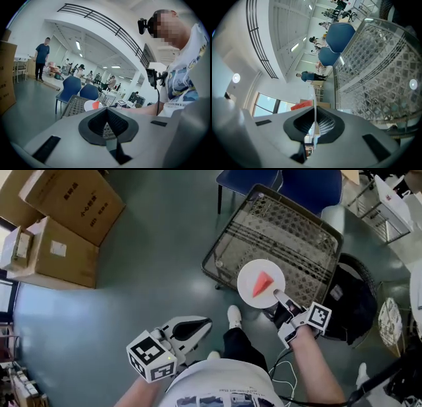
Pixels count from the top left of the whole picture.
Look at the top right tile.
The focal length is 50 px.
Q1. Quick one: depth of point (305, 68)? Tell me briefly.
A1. The depth is 4550 mm.

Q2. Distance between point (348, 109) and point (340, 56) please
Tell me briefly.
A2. 504 mm or so.

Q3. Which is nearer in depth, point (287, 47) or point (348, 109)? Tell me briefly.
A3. I'd say point (348, 109).

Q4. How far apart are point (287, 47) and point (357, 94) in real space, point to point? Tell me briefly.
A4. My estimate is 3774 mm.

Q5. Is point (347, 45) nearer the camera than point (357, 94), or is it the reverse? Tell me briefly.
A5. Should be point (357, 94).

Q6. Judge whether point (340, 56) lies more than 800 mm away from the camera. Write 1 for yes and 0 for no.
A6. 0

